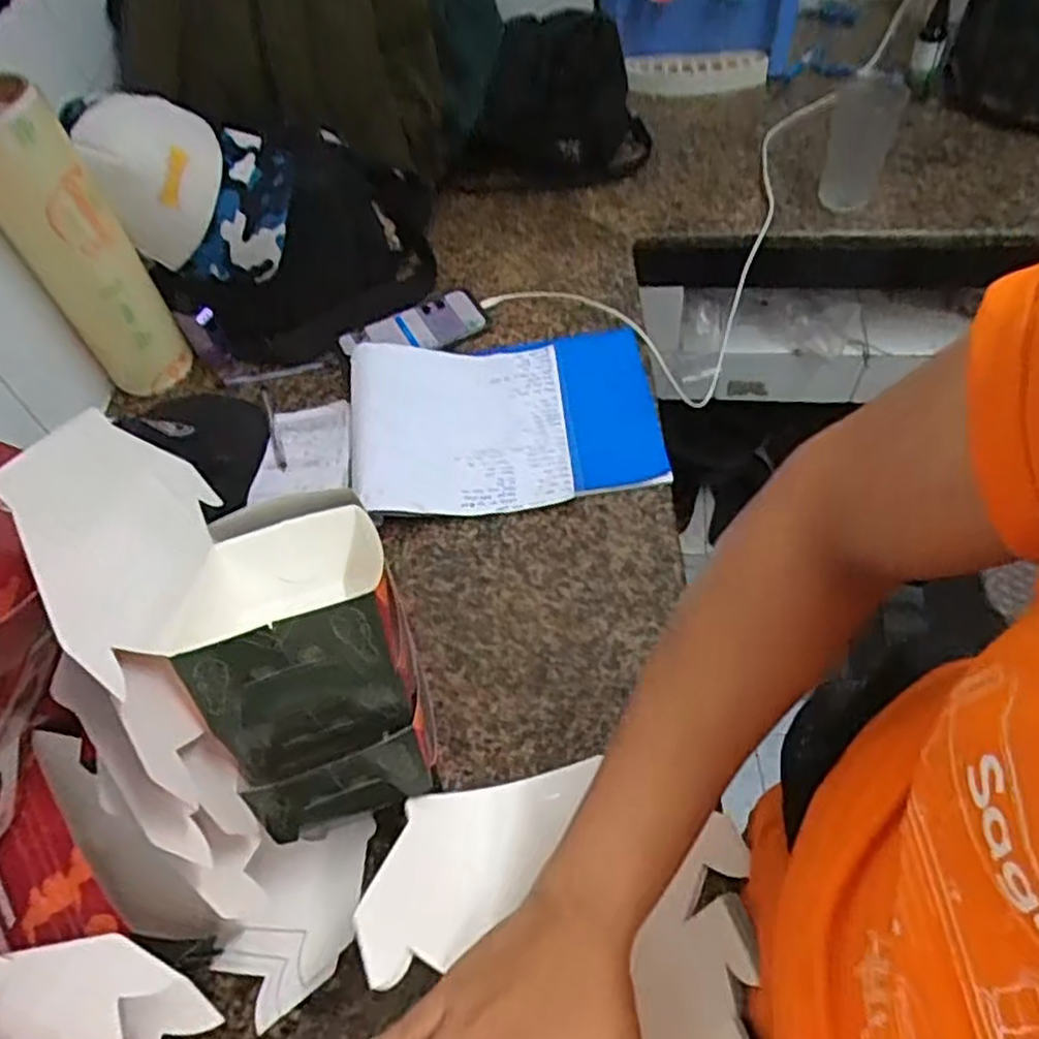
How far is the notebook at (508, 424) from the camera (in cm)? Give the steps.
Edge pixels: (351, 434), (658, 415)
Actual size across the view ~ 32.0 cm
Size in pixels = sqrt((658 - 351)**2 + (434 - 415)**2) = 308 px
Focal length ~ 770 px
Distance from the camera = focal length * actual size / size in pixels = 770 * 32.0 / 308 = 80.0 cm
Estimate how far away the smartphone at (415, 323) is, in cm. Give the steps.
Edge pixels: (346, 356), (475, 301)
Actual size across the view ~ 16.2 cm
Size in pixels = sqrt((475 - 346)**2 + (356 - 301)**2) = 140 px
Distance from the camera = focal length * actual size / size in pixels = 770 * 16.2 / 140 = 89.1 cm
